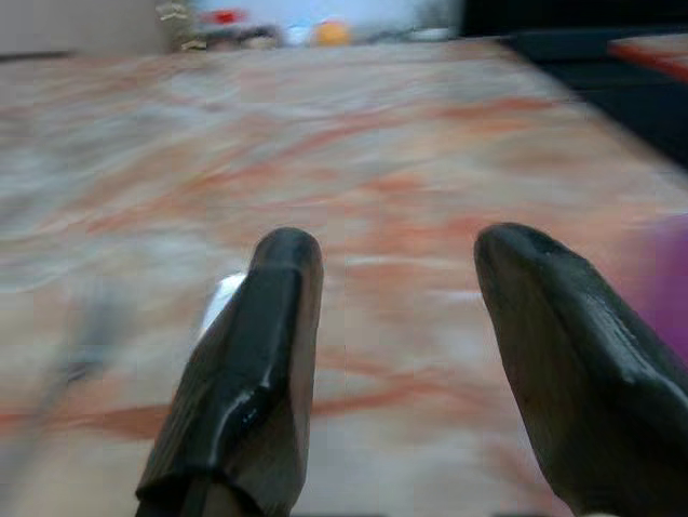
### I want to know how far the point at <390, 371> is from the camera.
17.2 centimetres

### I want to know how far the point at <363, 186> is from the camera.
30.9 centimetres

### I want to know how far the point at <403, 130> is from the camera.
39.9 centimetres

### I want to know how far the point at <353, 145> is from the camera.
37.7 centimetres

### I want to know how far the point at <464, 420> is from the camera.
15.2 centimetres

